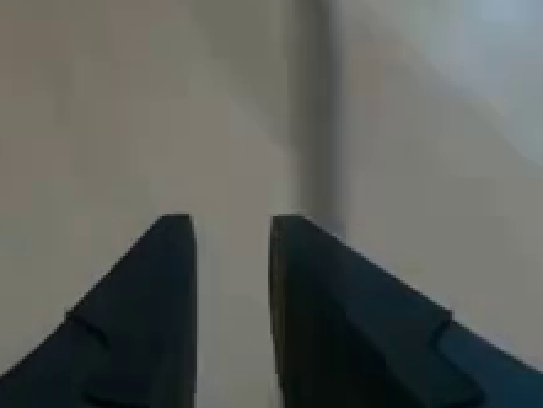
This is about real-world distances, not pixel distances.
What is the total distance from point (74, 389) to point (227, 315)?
0.09 metres

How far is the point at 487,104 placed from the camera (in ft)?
0.62

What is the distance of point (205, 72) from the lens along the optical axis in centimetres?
18.7

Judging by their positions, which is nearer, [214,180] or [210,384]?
[210,384]

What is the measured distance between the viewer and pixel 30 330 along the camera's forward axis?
5.81 inches

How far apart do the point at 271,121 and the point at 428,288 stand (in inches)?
1.94

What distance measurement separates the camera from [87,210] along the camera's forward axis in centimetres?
16.3

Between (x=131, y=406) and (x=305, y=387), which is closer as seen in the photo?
(x=131, y=406)

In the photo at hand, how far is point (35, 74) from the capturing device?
7.17 inches

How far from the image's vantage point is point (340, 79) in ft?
0.62

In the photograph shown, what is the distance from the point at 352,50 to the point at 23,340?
10.3 cm

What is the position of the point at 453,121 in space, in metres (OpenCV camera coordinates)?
(0.040, -0.019, 0.186)

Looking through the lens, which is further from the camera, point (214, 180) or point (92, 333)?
point (214, 180)

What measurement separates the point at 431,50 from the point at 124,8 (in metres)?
0.08

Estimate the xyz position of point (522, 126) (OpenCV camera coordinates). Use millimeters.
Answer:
(55, -18, 187)

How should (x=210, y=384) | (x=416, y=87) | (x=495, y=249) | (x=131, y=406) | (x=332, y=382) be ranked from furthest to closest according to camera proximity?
(x=416, y=87) > (x=495, y=249) > (x=210, y=384) > (x=332, y=382) > (x=131, y=406)

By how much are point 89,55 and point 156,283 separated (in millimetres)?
118

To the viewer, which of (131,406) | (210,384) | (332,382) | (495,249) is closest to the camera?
(131,406)

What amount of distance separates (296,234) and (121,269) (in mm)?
24

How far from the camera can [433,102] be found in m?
0.19

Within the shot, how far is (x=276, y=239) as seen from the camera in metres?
0.10

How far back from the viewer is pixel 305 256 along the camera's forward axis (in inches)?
3.65

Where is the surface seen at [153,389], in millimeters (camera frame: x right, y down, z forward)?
(-9, 14, 63)
